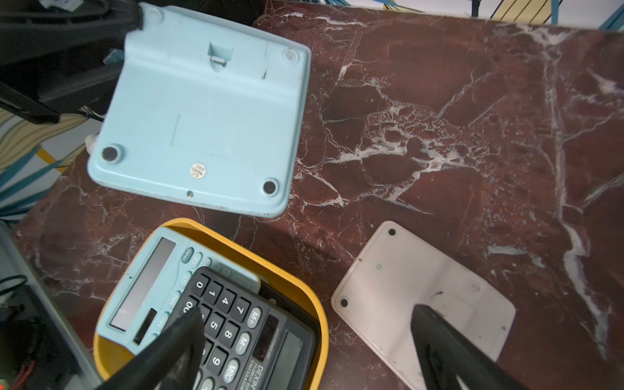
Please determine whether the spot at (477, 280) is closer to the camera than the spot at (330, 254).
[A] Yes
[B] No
[A] Yes
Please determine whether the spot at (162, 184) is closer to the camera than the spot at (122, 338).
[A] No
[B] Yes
[B] Yes
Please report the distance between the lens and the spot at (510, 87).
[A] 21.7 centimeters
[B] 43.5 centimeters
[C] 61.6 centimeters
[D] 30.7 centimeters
[D] 30.7 centimeters
